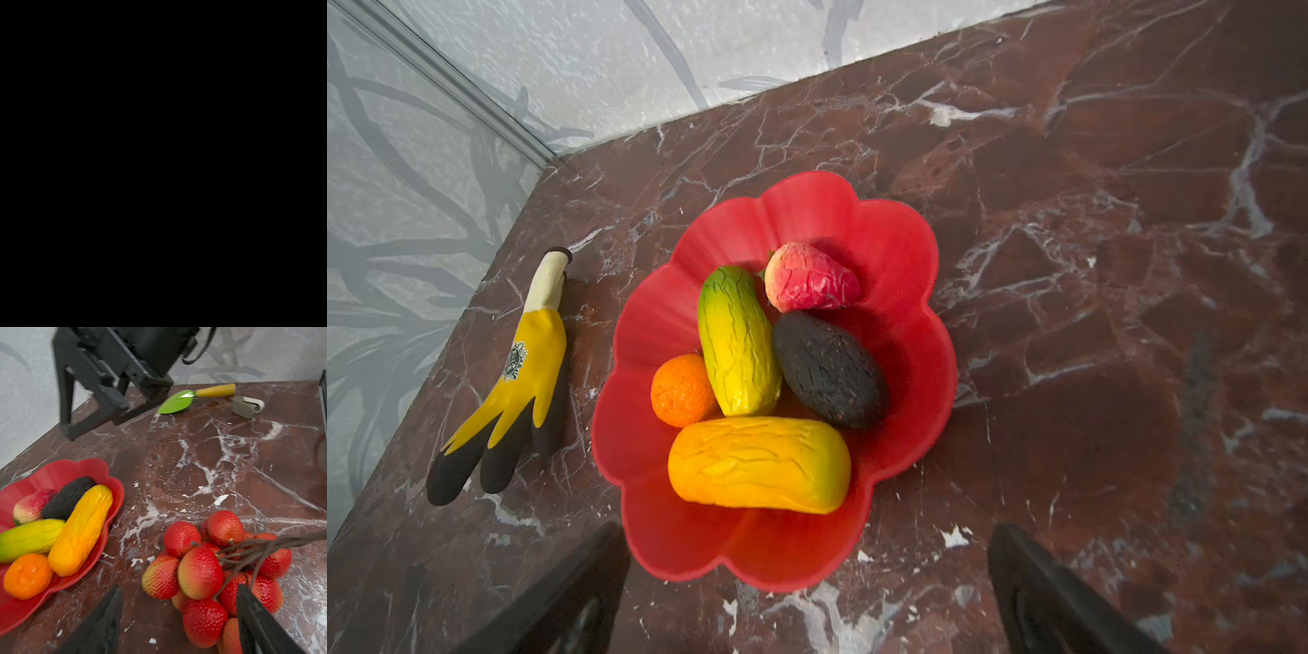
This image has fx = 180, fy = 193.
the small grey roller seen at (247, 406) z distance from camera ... 39.8 centimetres
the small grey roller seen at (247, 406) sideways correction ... 15.3 centimetres to the right
